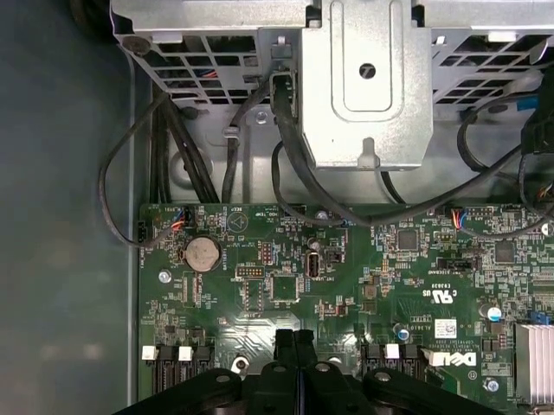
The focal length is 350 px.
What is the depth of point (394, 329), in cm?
20.3
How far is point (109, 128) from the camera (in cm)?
17.7
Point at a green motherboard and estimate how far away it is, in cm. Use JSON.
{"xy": [418, 289], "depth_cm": 20.4}
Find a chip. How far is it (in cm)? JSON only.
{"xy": [505, 250], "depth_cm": 20.3}
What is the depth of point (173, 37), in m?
0.134
